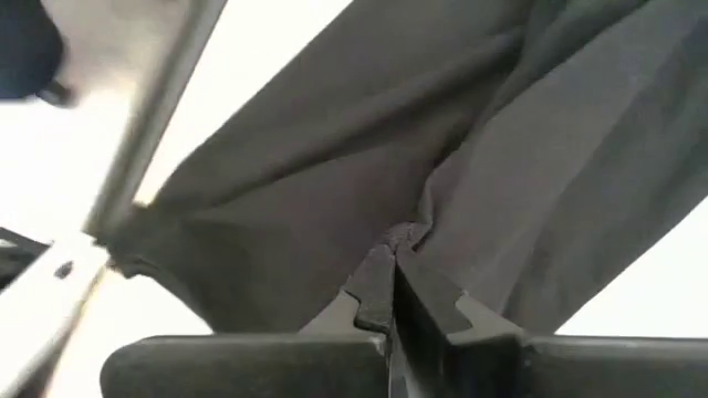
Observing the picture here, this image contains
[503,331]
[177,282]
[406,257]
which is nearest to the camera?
[503,331]

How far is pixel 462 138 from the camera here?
181 mm

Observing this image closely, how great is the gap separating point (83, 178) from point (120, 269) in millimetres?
49

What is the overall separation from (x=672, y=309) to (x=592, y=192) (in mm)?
95

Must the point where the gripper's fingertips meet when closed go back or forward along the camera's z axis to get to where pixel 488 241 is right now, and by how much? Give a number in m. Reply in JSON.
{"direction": "forward", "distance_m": 0.066}

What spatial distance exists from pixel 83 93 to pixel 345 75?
13.0 centimetres

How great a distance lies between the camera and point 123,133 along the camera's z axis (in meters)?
0.176

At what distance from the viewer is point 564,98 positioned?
178 mm

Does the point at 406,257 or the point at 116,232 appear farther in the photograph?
the point at 116,232

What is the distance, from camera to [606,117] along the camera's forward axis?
18.1 centimetres

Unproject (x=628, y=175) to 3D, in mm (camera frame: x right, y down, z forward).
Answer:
(145, -14, 187)

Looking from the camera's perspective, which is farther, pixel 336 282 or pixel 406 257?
pixel 336 282

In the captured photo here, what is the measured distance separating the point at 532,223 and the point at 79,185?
9.01 inches

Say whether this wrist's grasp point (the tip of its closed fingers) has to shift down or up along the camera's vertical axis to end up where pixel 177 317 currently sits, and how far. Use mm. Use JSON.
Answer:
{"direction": "down", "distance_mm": 42}

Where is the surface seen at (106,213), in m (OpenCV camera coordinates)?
(-0.124, 0.006, 0.177)

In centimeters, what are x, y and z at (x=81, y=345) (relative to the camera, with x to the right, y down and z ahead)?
(-14.0, 7.4, 18.0)

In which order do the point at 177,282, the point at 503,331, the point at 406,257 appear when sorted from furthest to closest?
the point at 177,282 > the point at 406,257 > the point at 503,331

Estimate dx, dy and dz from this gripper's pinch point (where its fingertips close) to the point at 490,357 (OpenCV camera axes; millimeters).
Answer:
(6, 1, -65)

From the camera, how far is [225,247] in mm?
176

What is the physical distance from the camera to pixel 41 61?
0.535ft

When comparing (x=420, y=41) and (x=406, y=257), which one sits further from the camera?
(x=420, y=41)

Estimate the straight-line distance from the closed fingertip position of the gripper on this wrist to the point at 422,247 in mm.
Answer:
61

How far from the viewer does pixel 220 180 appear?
0.576 feet

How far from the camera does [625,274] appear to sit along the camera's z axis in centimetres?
20.5

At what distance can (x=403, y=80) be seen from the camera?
180 mm

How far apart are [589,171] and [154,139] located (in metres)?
0.220

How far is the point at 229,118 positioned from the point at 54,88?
0.085 meters
